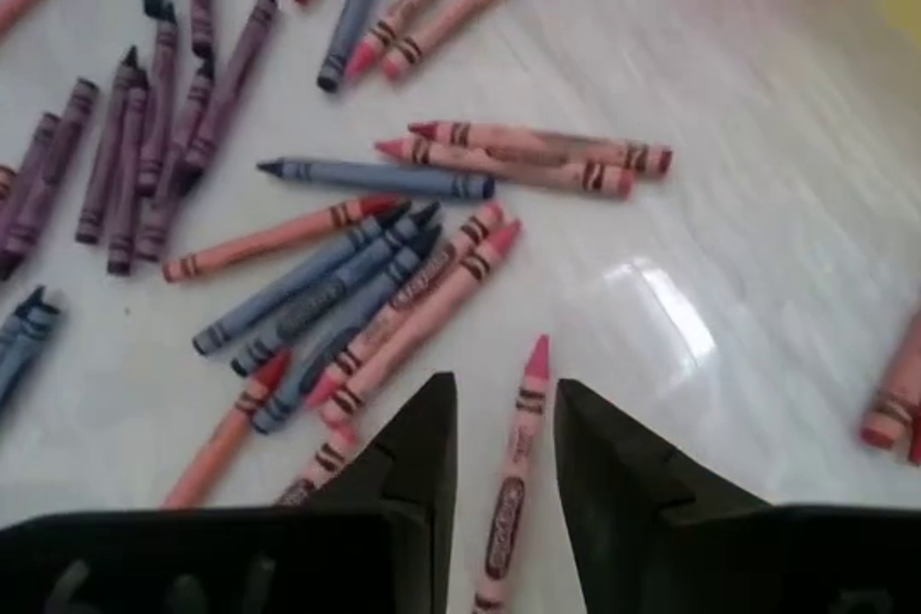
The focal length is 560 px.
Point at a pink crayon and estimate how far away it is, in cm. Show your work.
Location: (474, 270)
Edges: (327, 424), (519, 223)
Size in the image = sqrt((519 - 327)^2 + (424 - 223)^2) = 278 px
Actual size: about 9.1 cm
Distance = focal length * actual size / size in the image = 560 * 9.1 / 278 = 18.3 cm
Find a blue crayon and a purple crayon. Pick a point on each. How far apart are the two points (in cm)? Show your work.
Blue crayon: pixel (251, 312), depth: about 19.6 cm
Purple crayon: pixel (34, 214), depth: about 22.8 cm
Offset in the image plane: about 11.1 cm
Depth offset = 22.8 - 19.6 = 3.2 cm
Total distance = sqrt(offset in the image plane^2 + depth offset^2) = sqrt(11.1^2 + 3.2^2) = 11.6 cm
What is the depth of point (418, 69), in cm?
21.8
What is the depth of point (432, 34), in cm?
21.5
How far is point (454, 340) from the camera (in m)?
0.182
